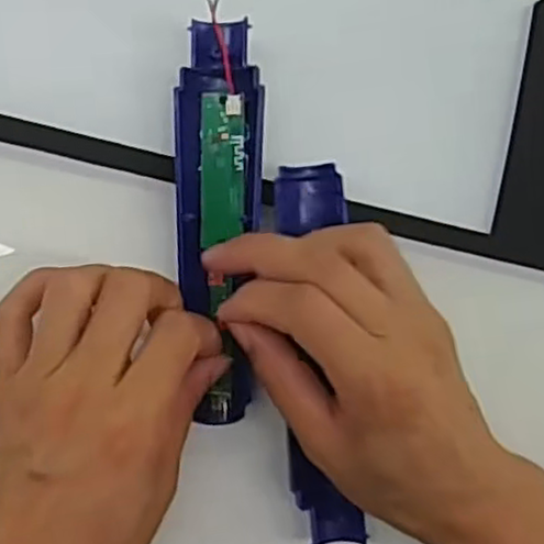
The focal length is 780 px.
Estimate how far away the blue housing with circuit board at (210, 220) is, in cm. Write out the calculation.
Edge pixels: (218, 24), (218, 425)
Actual span ≈ 17.5 cm
Span in the image = 425 - 24 = 401 px
Distance = focal length · actual span / span in the image = 780 · 17.5 / 401 = 34.0 cm
